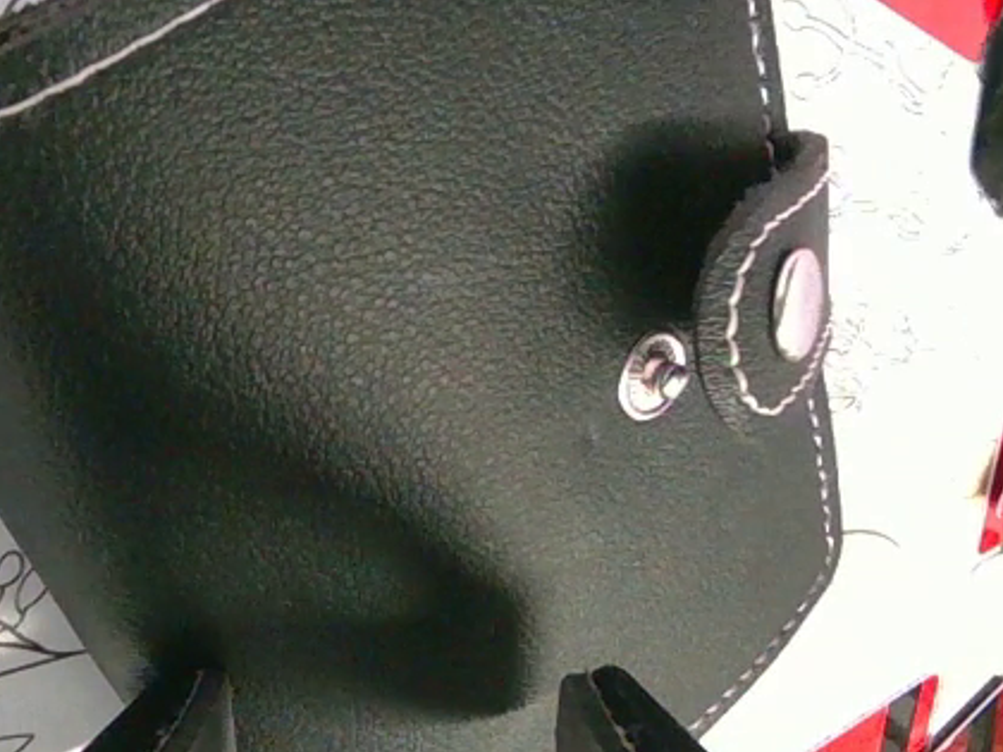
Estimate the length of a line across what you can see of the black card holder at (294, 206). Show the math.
Actual size ≈ 7.9 cm
Opposite edges: (35, 560), (823, 194)
Size in pixels = √((823 - 35)² + (560 - 194)²) = 869 px
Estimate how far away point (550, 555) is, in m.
0.103
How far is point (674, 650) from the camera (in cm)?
12.1
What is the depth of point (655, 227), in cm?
9.8
